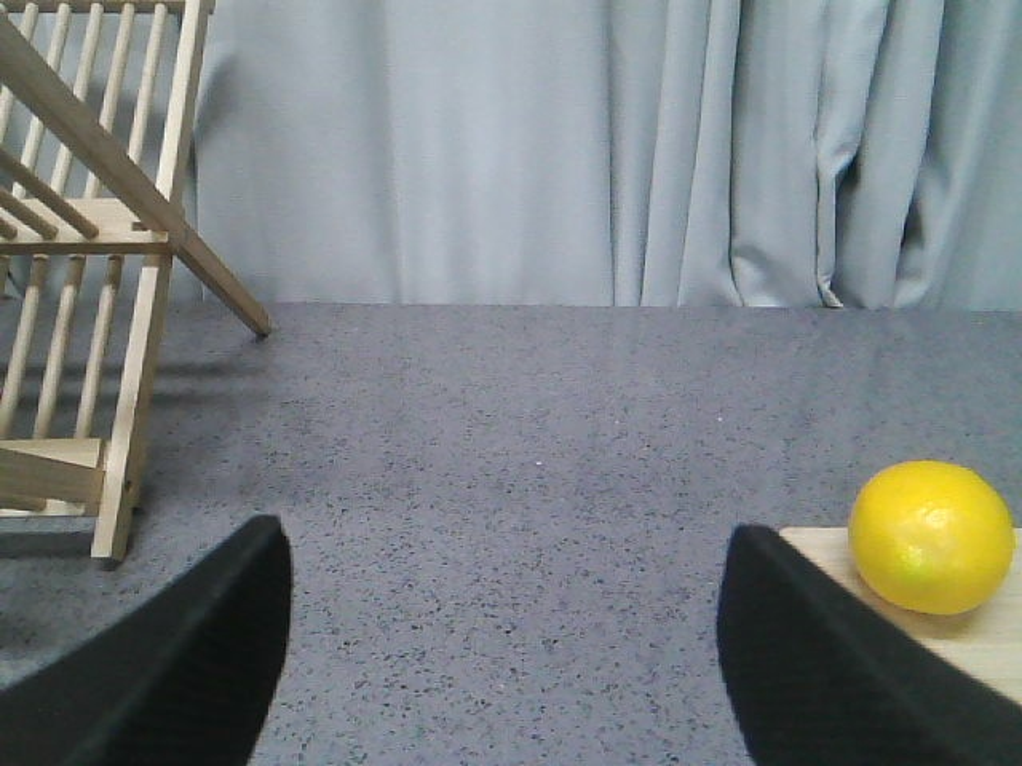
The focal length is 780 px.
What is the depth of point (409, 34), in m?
0.625
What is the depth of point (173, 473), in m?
0.488
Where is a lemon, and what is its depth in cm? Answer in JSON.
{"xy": [931, 535], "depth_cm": 33.2}
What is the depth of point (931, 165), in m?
0.671
